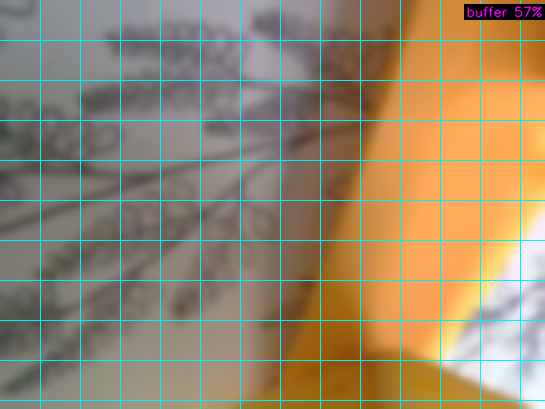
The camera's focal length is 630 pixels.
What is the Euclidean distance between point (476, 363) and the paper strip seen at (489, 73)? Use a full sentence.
Measured in 3D, the distance from point (476, 363) to the paper strip seen at (489, 73) is 52 millimetres.

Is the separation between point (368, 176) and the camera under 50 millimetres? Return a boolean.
False

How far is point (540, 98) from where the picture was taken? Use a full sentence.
The z-distance from the camera to point (540, 98) is 90 millimetres.

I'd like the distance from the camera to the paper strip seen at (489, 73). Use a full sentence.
In this image, the depth of the paper strip seen at (489, 73) is roughly 85 millimetres.

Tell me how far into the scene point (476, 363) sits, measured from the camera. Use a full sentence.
The camera sees point (476, 363) at a depth of 108 millimetres.

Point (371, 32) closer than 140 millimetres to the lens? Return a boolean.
True

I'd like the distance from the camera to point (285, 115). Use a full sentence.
From the look of it, point (285, 115) is 76 millimetres from the camera.

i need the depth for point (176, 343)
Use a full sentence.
In camera coordinates, point (176, 343) has a depth of 80 millimetres.

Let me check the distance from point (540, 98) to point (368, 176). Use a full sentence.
Measured point to point, point (540, 98) and point (368, 176) are 31 millimetres apart.

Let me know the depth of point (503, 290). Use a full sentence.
Relative to the camera, point (503, 290) sits at a depth of 105 millimetres.

